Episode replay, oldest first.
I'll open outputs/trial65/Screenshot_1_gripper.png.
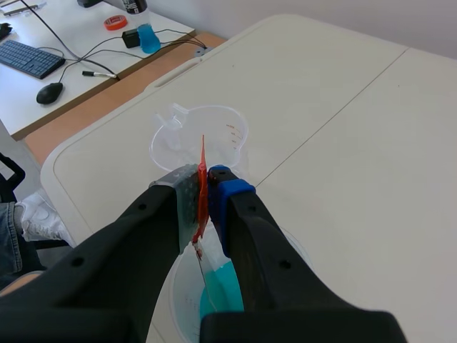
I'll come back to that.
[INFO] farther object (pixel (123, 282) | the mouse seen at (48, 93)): mouse seen at (48, 93)
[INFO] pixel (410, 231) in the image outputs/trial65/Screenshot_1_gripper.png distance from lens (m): 0.269
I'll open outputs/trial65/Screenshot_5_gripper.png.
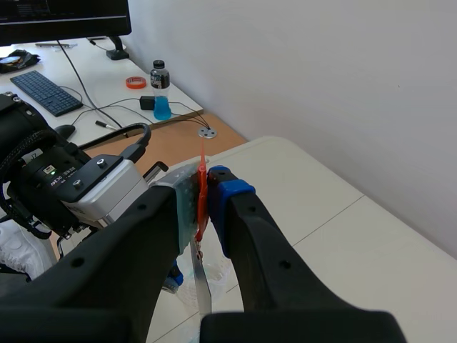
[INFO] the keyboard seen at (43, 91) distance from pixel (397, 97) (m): 1.297
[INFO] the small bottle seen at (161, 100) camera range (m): 1.077
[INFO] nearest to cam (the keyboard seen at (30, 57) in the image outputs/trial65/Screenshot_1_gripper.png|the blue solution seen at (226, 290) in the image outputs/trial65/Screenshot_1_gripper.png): blue solution
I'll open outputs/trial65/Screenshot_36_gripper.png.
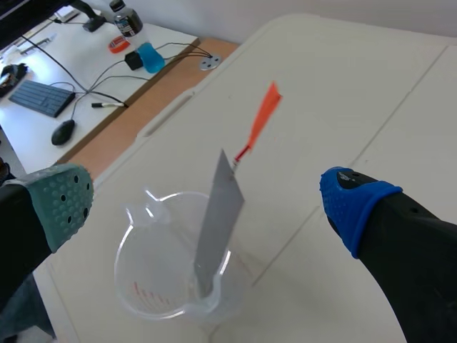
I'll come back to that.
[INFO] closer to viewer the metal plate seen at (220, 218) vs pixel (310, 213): metal plate seen at (220, 218)
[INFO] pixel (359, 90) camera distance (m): 0.338
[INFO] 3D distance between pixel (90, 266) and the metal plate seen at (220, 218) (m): 0.223
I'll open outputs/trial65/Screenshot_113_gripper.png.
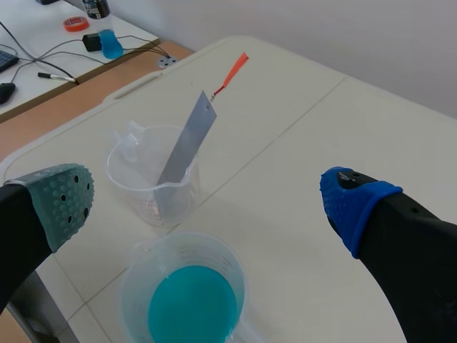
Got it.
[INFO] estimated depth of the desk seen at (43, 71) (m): 0.921
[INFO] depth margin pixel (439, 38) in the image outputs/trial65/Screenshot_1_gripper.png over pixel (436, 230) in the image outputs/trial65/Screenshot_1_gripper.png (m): 0.257
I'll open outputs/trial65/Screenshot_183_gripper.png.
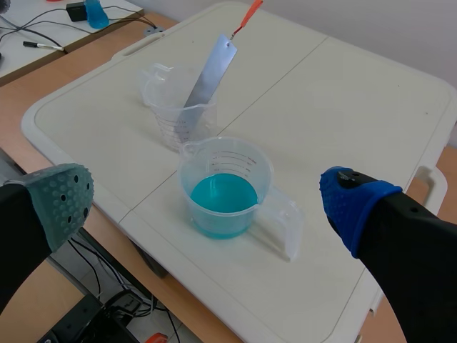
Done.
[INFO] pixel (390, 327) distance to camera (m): 0.469
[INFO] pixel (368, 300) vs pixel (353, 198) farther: pixel (368, 300)
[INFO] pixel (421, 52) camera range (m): 0.619
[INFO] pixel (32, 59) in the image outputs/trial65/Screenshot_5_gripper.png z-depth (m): 1.360
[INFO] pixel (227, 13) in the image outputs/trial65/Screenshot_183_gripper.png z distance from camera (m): 0.628
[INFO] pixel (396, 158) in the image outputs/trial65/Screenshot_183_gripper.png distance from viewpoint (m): 0.403
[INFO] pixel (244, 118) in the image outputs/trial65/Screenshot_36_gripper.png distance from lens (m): 0.374
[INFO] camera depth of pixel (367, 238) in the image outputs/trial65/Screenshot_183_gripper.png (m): 0.090
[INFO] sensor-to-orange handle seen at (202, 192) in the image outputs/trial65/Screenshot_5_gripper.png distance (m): 0.122
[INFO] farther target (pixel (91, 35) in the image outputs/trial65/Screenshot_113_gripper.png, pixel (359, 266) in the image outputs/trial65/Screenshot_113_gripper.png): pixel (91, 35) in the image outputs/trial65/Screenshot_113_gripper.png
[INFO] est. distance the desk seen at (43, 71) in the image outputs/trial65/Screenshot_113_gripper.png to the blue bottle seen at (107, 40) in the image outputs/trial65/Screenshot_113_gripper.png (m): 0.235
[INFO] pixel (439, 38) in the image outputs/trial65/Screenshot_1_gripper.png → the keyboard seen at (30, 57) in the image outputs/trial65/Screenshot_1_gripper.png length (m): 1.295
